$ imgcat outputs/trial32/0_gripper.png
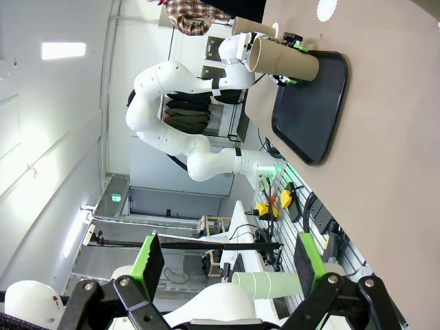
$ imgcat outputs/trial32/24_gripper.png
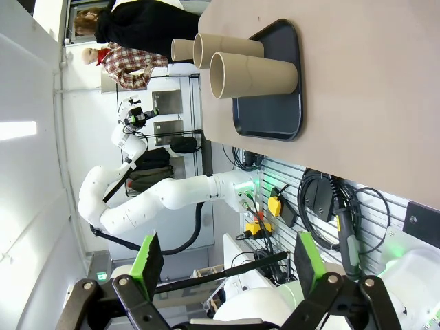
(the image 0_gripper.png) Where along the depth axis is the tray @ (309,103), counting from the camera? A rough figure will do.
2 feet
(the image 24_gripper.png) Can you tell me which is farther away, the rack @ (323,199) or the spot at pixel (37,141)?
the spot at pixel (37,141)
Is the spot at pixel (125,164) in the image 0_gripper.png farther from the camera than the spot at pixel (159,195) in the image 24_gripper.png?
yes
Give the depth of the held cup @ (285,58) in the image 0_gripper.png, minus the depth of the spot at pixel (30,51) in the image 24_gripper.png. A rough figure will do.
-6 feet
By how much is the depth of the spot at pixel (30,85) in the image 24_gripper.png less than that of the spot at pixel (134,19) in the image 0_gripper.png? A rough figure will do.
4 feet
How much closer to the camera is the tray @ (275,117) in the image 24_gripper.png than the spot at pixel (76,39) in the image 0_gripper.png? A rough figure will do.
6 feet
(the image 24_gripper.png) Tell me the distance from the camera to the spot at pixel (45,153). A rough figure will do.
9 feet
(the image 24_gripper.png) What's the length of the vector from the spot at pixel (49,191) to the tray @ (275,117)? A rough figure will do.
11 feet
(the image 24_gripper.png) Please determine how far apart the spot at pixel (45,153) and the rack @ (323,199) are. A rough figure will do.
12 feet
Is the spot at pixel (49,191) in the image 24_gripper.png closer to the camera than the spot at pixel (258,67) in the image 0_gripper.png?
no
